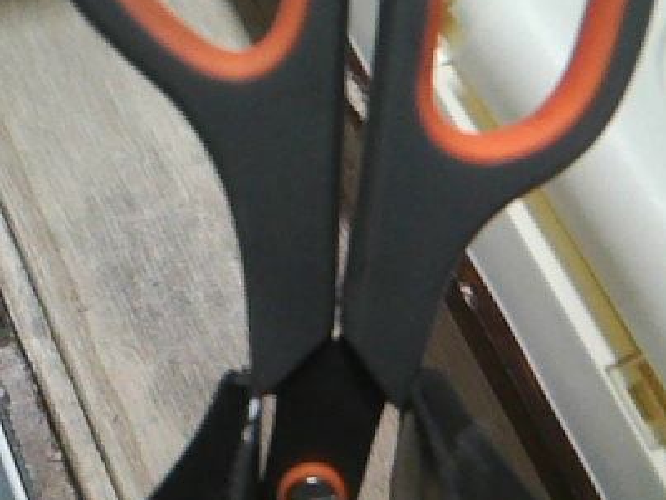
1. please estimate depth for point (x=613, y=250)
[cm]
19.6 centimetres or so.
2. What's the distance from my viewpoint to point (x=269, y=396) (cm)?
Roughly 11.3 centimetres.
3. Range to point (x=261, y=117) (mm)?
Maybe 98 millimetres.
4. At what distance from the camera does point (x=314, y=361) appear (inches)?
Its depth is about 4.4 inches.
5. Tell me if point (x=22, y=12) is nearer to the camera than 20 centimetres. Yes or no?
No
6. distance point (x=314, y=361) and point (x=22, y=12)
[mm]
Straight line: 280 millimetres.
